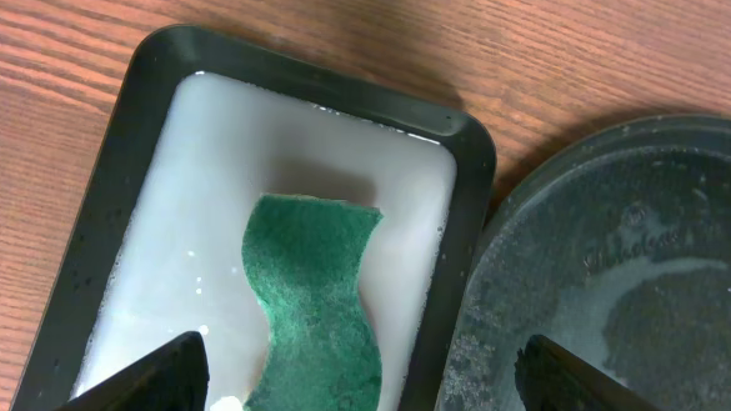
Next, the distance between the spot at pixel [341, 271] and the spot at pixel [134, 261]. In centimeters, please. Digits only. 11.4
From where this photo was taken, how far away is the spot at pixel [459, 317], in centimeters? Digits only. 20.5
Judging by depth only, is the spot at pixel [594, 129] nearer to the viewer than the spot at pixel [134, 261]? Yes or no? no
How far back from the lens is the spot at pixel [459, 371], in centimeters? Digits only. 24.0
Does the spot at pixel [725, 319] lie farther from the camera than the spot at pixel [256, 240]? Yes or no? yes
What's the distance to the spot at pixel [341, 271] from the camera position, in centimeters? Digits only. 20.7
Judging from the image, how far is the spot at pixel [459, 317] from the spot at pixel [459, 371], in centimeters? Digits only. 5.5
